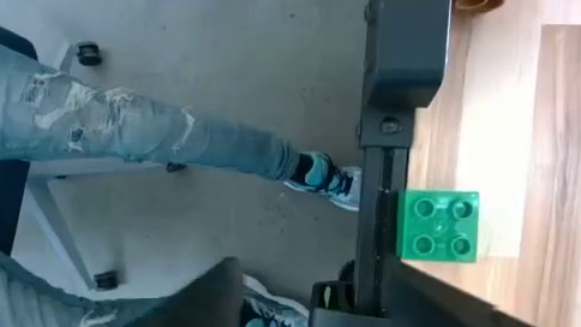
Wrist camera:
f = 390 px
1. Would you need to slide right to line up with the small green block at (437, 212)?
yep
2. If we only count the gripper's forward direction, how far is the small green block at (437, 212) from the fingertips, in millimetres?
~63 millimetres
